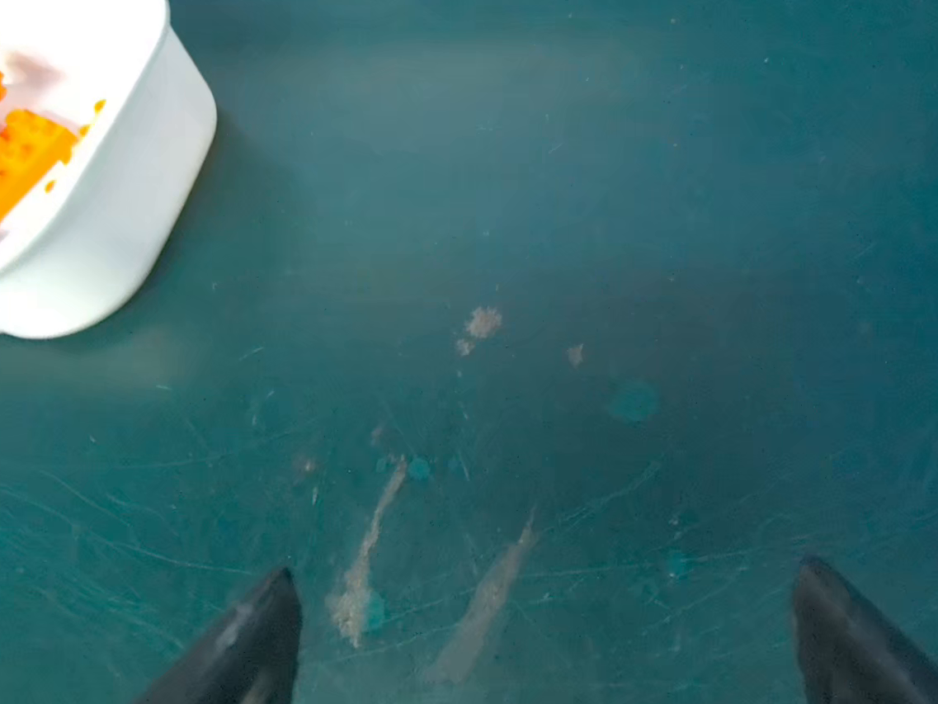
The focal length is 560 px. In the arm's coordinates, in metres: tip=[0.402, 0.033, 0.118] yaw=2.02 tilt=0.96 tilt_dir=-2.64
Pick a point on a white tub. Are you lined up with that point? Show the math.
White tub: at (36, 268)
Where the gripper would land if it went straight down: (548, 591)
Offset right in the image ≈ -0.185 m
Offset up in the image ≈ 0.099 m
Image right, in the arm's axes = (cos(yaw), sin(yaw)) = (cos(2.02), sin(2.02)) = (-0.434, 0.901)
Image up, in the arm's axes = (-sin(yaw), cos(yaw)) = (-0.901, -0.434)
Move = offset right · image right + offset up · image up = -0.185 · (-0.434, 0.901) + 0.099 · (-0.901, -0.434) = (-0.009, -0.210) m
New position = tip + move = (0.402, 0.033) + (-0.009, -0.210) = (0.393, -0.177) m
Length of the move = √((-0.009)² + (-0.210)²) = 0.210 m
Lined up (within 0.02 m)? 0.210 ≥ 0.02, so no
